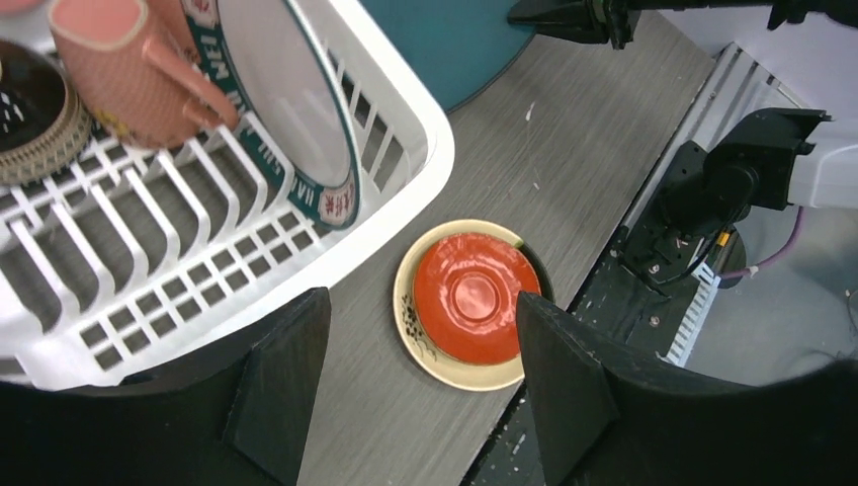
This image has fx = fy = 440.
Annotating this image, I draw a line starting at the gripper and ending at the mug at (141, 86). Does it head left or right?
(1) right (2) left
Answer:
2
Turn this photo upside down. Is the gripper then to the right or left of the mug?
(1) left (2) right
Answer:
1
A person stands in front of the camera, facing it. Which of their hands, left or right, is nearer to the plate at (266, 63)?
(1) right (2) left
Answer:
1
